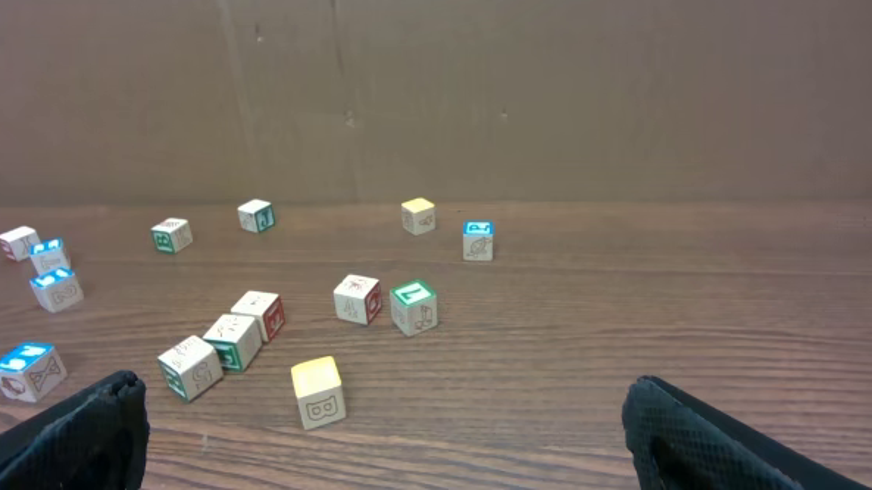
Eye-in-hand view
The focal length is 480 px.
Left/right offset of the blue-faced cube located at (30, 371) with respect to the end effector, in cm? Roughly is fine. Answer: 27 cm left
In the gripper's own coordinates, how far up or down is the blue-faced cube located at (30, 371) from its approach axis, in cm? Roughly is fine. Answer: 17 cm down
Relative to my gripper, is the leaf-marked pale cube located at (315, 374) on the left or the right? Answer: left
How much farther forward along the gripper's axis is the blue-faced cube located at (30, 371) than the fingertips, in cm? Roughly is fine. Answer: 20 cm
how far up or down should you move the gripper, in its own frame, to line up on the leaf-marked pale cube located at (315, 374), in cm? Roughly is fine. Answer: 15 cm down
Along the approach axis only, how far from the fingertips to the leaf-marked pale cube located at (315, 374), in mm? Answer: 176 mm
